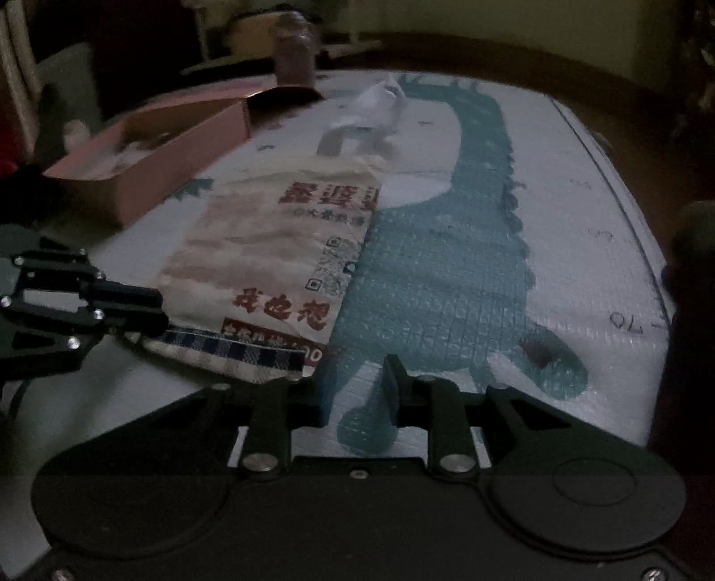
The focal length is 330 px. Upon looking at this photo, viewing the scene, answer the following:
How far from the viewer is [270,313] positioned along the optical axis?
0.193m

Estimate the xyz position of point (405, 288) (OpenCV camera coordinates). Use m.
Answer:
(0.030, -0.001, 0.212)

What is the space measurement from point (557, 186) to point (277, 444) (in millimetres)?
359

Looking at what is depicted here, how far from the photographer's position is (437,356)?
0.176m

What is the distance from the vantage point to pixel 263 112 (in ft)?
1.712

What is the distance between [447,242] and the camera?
9.51 inches

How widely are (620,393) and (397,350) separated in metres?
0.141

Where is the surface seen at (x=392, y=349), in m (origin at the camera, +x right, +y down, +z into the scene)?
(0.018, 0.033, 0.181)

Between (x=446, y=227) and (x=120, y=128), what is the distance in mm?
682

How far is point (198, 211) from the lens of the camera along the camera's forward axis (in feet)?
0.983

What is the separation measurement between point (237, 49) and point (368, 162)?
3.523 ft

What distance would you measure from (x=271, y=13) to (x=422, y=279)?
3.874ft

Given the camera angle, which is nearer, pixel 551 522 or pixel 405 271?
pixel 551 522

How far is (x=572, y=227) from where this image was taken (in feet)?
0.820

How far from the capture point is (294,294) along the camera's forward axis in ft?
0.659

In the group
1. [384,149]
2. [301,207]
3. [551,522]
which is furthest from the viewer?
[384,149]

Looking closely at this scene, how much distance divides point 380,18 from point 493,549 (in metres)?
1.721

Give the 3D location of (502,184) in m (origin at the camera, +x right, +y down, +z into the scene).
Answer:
(0.144, -0.106, 0.301)

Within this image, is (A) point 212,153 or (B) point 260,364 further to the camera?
(A) point 212,153

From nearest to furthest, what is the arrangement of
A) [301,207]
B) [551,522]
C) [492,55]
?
[551,522]
[301,207]
[492,55]

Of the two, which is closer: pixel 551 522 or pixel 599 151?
pixel 551 522

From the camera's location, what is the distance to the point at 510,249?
9.16 inches

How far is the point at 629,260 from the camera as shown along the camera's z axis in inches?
8.56
